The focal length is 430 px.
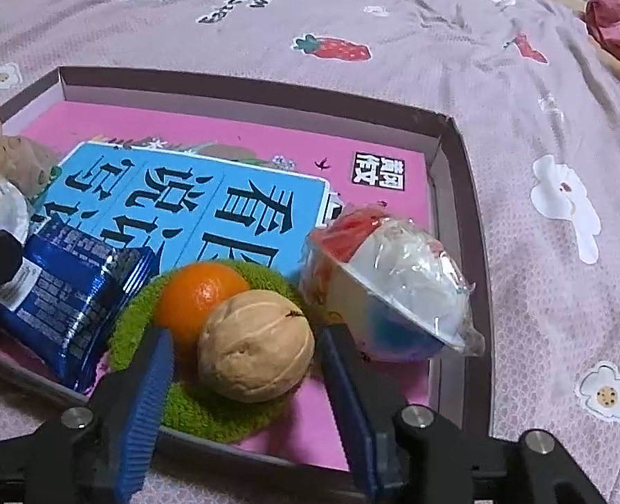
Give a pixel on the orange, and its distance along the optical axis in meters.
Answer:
(201, 296), 0.136 meters

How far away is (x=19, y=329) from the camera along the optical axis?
0.128m

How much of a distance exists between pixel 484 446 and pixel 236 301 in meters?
0.077

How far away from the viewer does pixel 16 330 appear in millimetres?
129

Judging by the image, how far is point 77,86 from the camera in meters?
0.282

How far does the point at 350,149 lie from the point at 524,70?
0.974 feet

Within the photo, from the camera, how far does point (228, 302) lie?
12.0cm

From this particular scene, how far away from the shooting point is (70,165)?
23.2cm

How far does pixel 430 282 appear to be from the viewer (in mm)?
133

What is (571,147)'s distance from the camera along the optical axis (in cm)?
31.3

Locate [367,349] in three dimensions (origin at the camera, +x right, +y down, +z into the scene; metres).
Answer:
(0.020, 0.033, 0.142)

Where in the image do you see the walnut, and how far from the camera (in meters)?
[255, 345], 0.110 meters

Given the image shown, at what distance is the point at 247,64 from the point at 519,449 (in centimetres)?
35.3

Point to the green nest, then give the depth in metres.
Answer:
(207, 407), 0.125 metres

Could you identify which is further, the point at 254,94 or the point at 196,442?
the point at 254,94

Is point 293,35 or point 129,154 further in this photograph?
point 293,35

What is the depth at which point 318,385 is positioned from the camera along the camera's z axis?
0.499ft

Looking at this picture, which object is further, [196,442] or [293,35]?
[293,35]

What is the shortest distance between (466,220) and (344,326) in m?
0.116

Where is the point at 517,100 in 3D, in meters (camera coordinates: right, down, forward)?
(0.204, -0.139, 0.356)
